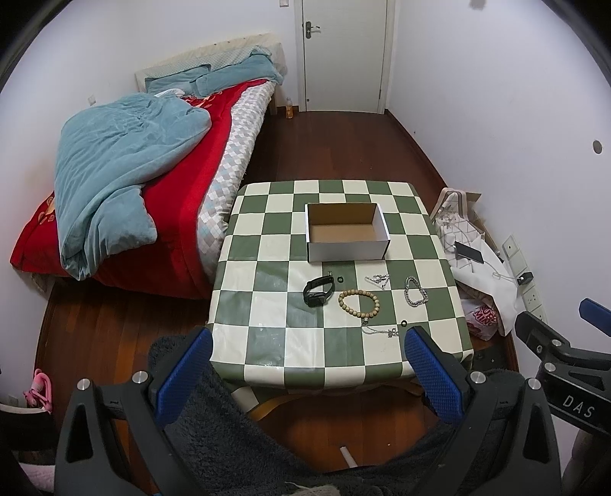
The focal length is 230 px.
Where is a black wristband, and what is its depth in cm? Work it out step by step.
Position in the image: (317, 290)
Endpoints: (315, 278), (323, 304)
Size in the image = sqrt((323 - 315)^2 + (304 - 278)^2) = 27 px
Physical size: about 5.8 cm
Distance = focal length * physical size / size in the image = 230 * 5.8 / 27 = 49.4 cm
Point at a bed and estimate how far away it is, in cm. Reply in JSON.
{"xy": [152, 183], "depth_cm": 65.0}
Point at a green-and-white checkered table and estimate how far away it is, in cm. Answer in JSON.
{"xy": [267, 343], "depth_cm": 42.8}
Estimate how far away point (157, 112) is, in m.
0.765
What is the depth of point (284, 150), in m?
1.646
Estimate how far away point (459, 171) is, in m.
1.113
